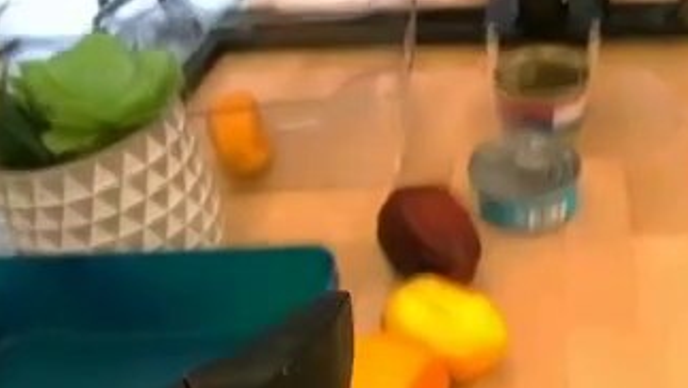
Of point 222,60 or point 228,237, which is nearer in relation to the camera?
point 228,237

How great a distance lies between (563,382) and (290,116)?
0.359m

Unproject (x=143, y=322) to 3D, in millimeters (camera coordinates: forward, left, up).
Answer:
(438, 116, -77)

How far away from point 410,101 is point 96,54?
0.871ft

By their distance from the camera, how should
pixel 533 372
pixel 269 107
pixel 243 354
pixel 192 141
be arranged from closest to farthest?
pixel 243 354
pixel 533 372
pixel 192 141
pixel 269 107

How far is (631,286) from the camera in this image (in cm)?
37.8

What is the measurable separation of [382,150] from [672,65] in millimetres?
272

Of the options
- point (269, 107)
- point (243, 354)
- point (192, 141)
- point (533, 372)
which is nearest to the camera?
point (243, 354)

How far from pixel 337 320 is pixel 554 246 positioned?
349 millimetres

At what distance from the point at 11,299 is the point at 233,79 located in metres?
0.310

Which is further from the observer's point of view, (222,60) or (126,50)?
(222,60)

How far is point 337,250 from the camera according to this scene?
470mm

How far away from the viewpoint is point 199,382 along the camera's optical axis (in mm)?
79

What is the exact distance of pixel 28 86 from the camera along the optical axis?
42.1 centimetres

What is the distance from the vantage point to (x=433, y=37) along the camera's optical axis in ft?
2.254

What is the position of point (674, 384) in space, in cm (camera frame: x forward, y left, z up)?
(32.2, -16.5, -9.6)

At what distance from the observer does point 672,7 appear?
628mm

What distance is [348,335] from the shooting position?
103 millimetres

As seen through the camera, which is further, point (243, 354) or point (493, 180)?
point (493, 180)

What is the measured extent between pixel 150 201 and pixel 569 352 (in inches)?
10.47

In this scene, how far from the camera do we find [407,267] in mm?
417

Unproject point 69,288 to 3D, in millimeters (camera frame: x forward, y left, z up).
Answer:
(441, 157, -56)

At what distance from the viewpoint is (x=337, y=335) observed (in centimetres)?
9.6
